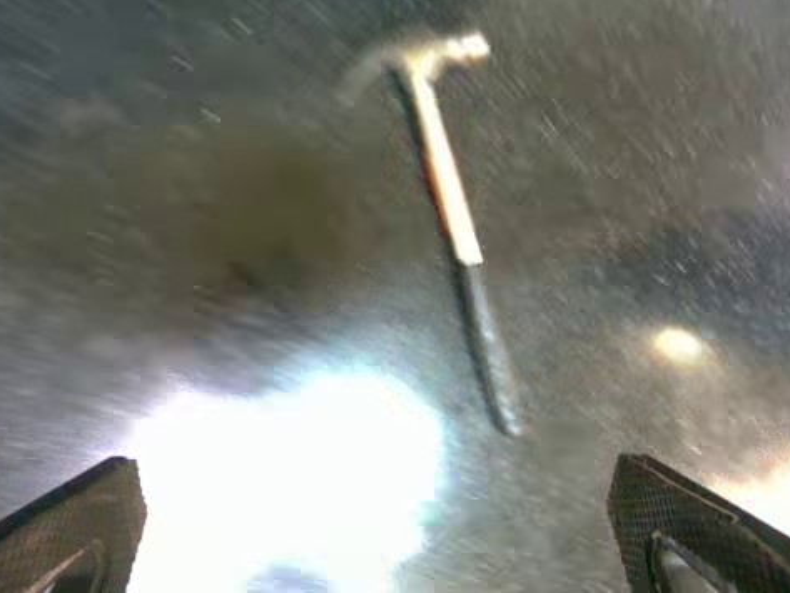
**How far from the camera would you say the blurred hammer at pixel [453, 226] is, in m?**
0.257 meters

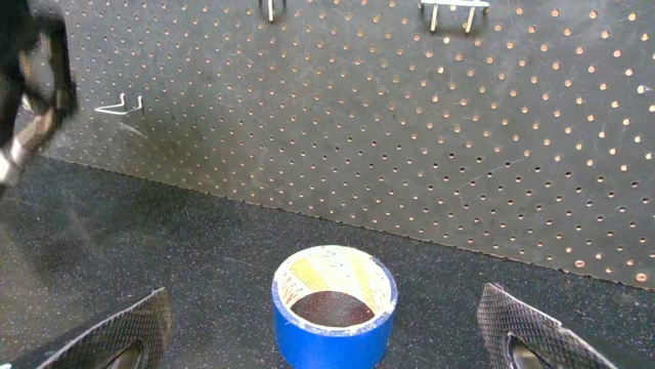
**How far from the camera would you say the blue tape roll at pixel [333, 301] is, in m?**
0.298 meters

